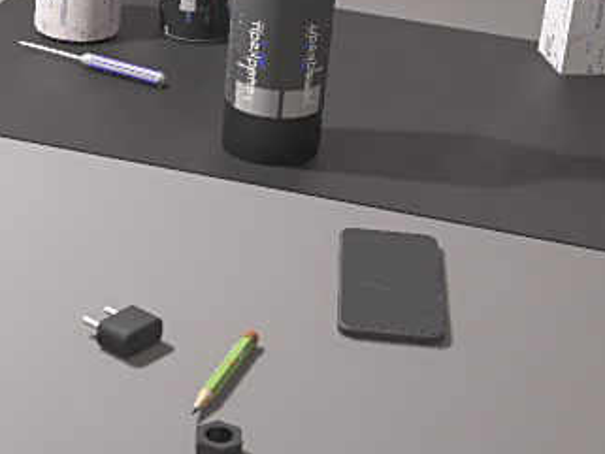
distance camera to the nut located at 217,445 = 1.0 m
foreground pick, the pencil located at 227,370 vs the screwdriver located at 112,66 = the pencil
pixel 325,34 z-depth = 1.3 m
